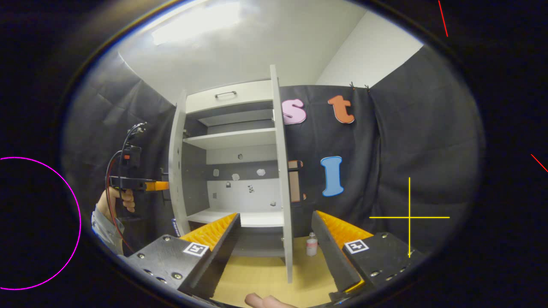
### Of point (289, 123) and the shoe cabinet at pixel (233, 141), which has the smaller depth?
The shoe cabinet at pixel (233, 141).

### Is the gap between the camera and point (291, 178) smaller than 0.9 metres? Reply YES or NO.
YES.

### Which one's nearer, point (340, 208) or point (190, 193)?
Point (190, 193).

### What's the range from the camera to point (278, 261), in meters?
0.411 metres.

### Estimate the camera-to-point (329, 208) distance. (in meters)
0.543 metres.

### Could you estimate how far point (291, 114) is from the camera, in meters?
0.614 metres.

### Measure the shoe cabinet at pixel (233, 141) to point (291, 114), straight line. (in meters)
0.306 metres.

